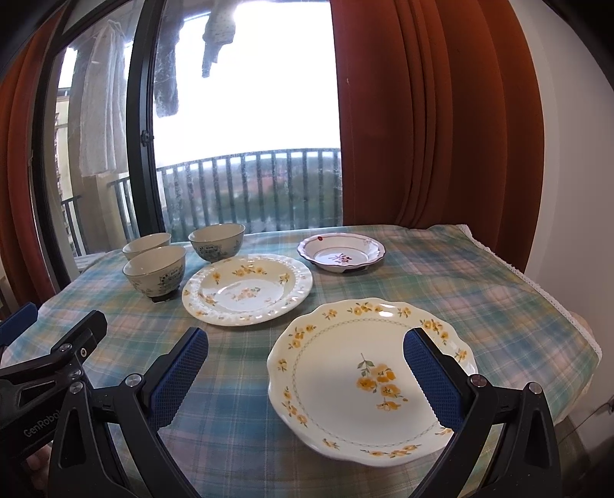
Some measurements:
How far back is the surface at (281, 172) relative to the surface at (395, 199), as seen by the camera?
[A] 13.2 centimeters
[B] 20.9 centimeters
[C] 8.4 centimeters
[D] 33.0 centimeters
A
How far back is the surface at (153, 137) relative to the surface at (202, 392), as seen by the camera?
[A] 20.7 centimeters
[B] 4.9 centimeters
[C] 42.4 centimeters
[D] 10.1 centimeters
C
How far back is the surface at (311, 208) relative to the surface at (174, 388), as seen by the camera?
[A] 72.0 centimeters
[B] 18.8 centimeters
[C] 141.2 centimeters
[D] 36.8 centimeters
A
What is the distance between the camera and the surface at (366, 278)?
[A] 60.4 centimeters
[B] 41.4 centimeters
B
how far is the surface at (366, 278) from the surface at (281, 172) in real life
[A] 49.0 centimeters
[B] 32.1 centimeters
A
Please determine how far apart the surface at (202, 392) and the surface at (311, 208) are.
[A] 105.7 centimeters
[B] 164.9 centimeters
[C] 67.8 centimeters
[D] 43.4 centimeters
C
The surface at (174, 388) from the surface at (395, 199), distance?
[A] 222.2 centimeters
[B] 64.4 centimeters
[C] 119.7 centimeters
B
